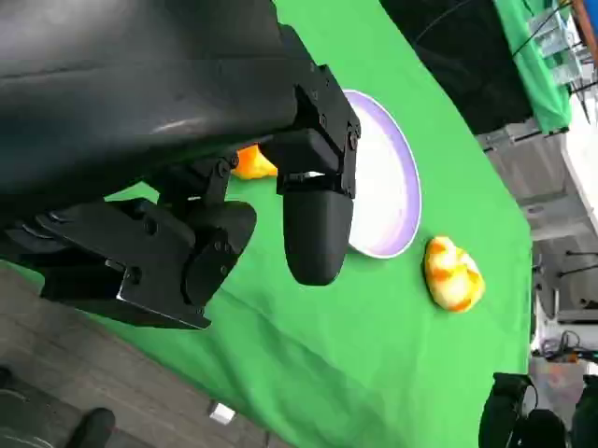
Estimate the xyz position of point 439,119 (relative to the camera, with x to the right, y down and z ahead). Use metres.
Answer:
(0.231, -0.181, 0.625)

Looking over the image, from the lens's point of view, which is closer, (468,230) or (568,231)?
(468,230)

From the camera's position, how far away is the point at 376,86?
0.51 metres

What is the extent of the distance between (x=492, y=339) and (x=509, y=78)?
68.0 centimetres

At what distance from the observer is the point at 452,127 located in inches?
25.89

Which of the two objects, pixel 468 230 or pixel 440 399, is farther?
pixel 468 230

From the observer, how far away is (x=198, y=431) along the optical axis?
95.5 cm

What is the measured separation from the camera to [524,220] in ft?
2.66

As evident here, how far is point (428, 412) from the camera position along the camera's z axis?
429mm

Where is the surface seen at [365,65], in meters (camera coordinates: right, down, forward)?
(0.085, -0.221, 0.505)

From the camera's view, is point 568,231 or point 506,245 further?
point 568,231

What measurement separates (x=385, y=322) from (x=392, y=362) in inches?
1.74

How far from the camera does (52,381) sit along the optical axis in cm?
78.3

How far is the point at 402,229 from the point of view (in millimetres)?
466

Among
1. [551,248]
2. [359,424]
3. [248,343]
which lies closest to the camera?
[248,343]

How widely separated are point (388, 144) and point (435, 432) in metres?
0.36

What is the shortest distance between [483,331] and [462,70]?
0.69m

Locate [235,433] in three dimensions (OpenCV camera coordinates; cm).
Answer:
(-19.0, 58.4, 102.0)

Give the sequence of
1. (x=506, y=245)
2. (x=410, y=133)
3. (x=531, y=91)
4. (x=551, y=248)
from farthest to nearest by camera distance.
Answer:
(x=551, y=248)
(x=531, y=91)
(x=506, y=245)
(x=410, y=133)

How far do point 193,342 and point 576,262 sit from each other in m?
2.49

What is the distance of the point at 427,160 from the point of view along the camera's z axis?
0.56 meters

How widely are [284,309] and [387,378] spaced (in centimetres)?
15.7

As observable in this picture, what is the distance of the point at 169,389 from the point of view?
0.93 metres
